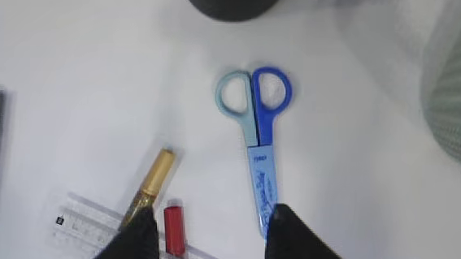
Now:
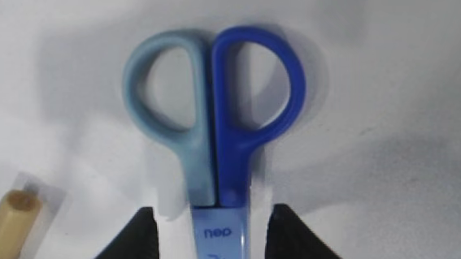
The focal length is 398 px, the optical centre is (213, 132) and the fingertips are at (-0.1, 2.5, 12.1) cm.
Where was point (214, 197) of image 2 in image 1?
[257, 141]
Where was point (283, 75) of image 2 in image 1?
[282, 86]
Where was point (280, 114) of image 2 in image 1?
[282, 102]
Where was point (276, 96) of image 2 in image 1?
[280, 92]
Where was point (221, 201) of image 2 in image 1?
[260, 143]
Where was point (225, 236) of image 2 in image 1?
[263, 160]
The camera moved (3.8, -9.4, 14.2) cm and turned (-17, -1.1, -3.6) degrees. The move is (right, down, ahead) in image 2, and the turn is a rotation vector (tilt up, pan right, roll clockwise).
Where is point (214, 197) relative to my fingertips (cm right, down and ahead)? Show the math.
Same point in image 1: (257, 141)
Lens distortion: small
Corrected for the turn = (257, 141) rotated by (17, 1.1, 3.6) degrees = (270, 23)
Parallax in y = 23 - 197 = -174 px
Pixels from centre = 23 - 132 = -109 px
Depth = (focal length · move down - pixels from centre · move ahead) / parallax = (398 · (-9.4) - (-109) · 14.2) / (-174) = (-3741.2 - (-1547.8)) / (-174) = -2193.4 / (-174) = 12.6 cm
Right of the camera = (x - centre x) · depth / focal length = (214 - 213) · 12.6 / 398 = 0.0 cm
Down from the camera = (y - centre y) · depth / focal length = (197 - 132) · 12.6 / 398 = 2.1 cm
Offset = (right, down, depth) - fingertips = (0.0, 2.1, 12.6) - (-0.1, 2.5, 12.1) = (0.1, -0.4, 0.5) cm
If I closed now, would that point be between the fingertips? maybe
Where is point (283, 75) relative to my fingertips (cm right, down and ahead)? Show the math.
Same point in image 1: (282, 86)
Lens distortion: small
Corrected for the turn = (282, 86) rotated by (17, 1.1, 3.6) degrees = (303, -37)
Parallax in y = -37 - 75 = -112 px
Pixels from centre = -37 - 132 = -169 px
Depth = (focal length · move down - pixels from centre · move ahead) / parallax = (398 · (-9.4) - (-169) · 14.2) / (-112) = (-3741.2 - (-2399.8)) / (-112) = -1341.4 / (-112) = 12.0 cm
Right of the camera = (x - centre x) · depth / focal length = (283 - 213) · 12.0 / 398 = 2.1 cm
Down from the camera = (y - centre y) · depth / focal length = (75 - 132) · 12.0 / 398 = -1.7 cm
Offset = (right, down, depth) - fingertips = (2.1, -1.7, 12.0) - (-0.1, 2.5, 12.1) = (2.2, -4.2, -0.1) cm
If I closed now, would that point be between the fingertips? no
